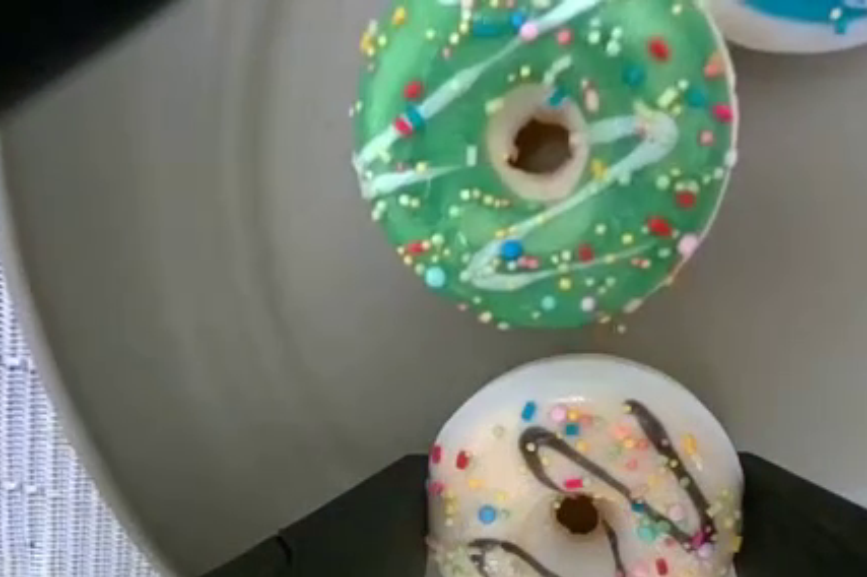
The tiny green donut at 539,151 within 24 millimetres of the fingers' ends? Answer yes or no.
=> No.
